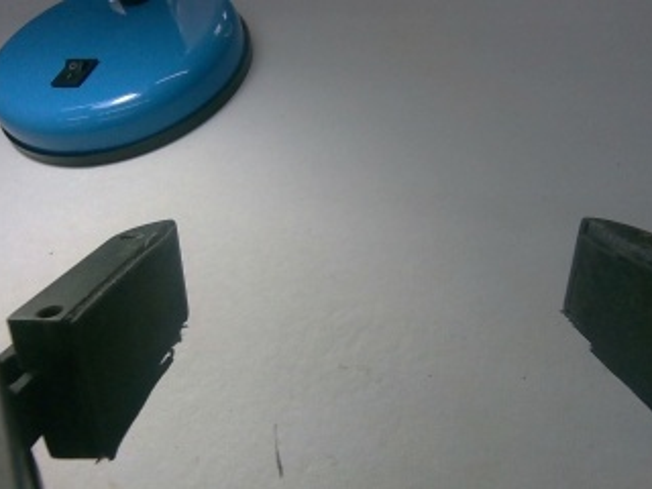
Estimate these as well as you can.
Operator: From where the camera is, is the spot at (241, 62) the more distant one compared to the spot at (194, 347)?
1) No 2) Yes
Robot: 2
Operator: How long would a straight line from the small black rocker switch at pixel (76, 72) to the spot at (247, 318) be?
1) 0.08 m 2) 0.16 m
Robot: 2
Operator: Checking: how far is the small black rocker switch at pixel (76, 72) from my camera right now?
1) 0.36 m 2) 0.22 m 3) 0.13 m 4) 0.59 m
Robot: 2
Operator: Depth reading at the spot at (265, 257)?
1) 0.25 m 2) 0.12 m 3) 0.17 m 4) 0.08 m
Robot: 3
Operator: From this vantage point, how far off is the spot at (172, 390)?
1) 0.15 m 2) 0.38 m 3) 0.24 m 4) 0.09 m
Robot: 1
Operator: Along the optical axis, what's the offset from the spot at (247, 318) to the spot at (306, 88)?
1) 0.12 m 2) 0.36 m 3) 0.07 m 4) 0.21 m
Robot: 3
